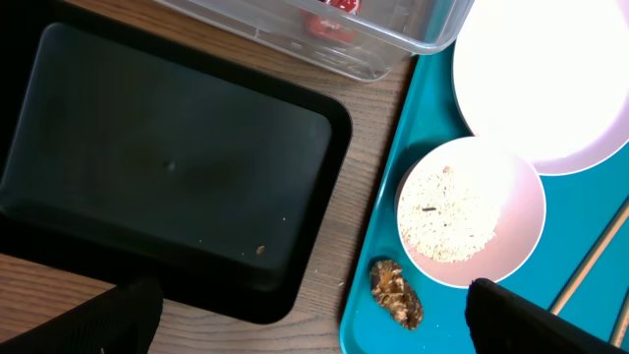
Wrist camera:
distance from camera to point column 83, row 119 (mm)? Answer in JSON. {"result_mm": 261}
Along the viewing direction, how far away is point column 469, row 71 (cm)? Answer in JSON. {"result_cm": 27.5}
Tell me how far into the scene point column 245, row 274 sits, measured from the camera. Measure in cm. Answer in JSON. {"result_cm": 28.5}
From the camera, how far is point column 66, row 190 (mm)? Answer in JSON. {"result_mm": 266}
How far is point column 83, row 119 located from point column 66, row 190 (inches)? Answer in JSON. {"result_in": 2.4}
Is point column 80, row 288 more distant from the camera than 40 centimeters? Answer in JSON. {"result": false}
